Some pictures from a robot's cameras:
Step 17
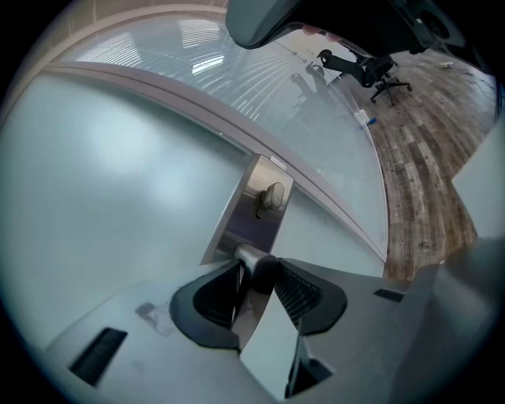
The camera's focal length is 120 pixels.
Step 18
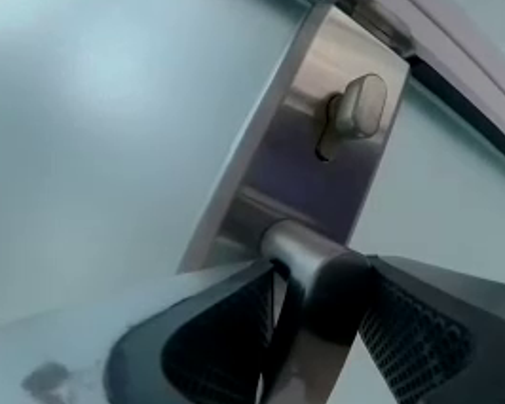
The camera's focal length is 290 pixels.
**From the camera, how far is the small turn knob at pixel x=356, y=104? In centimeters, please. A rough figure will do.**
11

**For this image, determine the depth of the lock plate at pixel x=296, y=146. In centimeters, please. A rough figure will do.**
12

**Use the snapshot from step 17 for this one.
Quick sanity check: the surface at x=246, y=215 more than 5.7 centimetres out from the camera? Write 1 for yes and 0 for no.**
1

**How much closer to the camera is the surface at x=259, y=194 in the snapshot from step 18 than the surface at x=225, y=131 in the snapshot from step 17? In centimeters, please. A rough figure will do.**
5

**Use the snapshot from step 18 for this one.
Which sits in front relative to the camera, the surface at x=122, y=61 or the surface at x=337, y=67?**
surface at x=337, y=67

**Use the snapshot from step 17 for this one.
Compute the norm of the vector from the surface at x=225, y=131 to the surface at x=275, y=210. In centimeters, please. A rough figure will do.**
15

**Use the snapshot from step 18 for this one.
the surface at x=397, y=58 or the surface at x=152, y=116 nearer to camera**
surface at x=397, y=58

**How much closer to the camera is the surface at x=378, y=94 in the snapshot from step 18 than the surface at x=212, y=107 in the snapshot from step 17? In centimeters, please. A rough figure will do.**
6

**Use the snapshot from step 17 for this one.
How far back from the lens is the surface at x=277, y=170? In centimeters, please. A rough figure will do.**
13

